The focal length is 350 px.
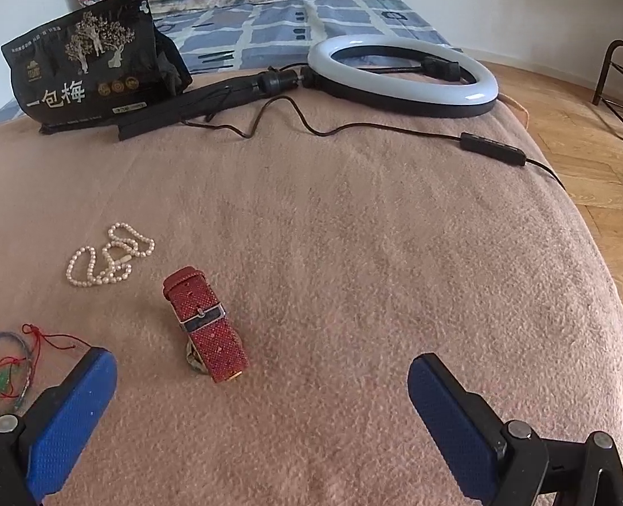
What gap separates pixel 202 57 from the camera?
1.717ft

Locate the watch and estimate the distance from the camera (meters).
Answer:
[207,328], 0.144 meters

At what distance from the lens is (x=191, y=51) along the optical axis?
550mm

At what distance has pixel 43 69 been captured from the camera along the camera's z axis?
0.30 m

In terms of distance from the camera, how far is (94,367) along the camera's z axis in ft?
0.28

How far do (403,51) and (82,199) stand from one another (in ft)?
1.60

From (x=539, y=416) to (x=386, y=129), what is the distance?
0.910 ft

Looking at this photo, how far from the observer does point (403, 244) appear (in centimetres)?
23.4

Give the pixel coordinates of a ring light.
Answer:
(403, 76)

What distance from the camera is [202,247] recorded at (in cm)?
23.4

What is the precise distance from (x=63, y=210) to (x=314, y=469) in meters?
0.30

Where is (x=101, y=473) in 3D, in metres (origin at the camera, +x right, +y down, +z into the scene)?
(-0.105, 0.119, 0.135)

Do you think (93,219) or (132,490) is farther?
(93,219)

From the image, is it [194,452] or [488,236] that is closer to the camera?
[194,452]

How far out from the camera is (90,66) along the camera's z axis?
0.997 feet

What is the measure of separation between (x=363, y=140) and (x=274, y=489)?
28.5 centimetres

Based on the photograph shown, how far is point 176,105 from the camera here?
33.3 cm

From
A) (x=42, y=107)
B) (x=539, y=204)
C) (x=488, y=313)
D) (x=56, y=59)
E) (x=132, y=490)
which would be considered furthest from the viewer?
(x=42, y=107)

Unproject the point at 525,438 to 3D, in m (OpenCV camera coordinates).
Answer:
(0.053, 0.044, 0.065)
